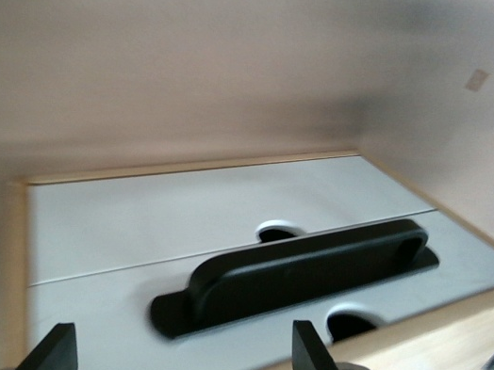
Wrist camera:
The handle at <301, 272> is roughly 3.8 cm across.
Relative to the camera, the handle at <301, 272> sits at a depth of 21.5 cm.
